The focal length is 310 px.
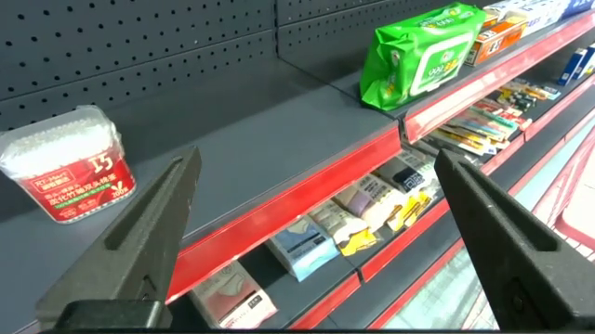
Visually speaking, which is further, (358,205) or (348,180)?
(358,205)

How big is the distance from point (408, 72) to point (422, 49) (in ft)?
0.102

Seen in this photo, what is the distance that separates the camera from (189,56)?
50.9cm

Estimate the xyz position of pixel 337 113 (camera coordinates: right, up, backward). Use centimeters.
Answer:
(5.7, 8.8, -43.9)

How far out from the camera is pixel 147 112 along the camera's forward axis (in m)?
0.463

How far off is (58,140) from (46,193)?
5.0 cm

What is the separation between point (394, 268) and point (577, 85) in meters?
1.145

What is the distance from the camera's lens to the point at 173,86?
520 millimetres

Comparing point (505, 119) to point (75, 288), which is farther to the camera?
point (505, 119)

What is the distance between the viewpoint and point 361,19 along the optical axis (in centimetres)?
71.3

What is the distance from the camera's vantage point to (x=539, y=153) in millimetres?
1524

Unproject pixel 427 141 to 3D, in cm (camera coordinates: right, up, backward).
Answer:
(41.4, 10.8, -97.5)

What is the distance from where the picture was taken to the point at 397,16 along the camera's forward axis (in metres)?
0.782

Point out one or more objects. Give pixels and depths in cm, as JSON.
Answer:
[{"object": "swab tub", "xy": [68, 162], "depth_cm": 27.3}]

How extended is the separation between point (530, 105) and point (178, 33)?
132.9 centimetres

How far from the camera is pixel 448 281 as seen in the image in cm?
122.4

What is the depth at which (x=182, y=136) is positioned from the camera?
0.411 m

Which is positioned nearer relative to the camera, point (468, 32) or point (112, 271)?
point (112, 271)
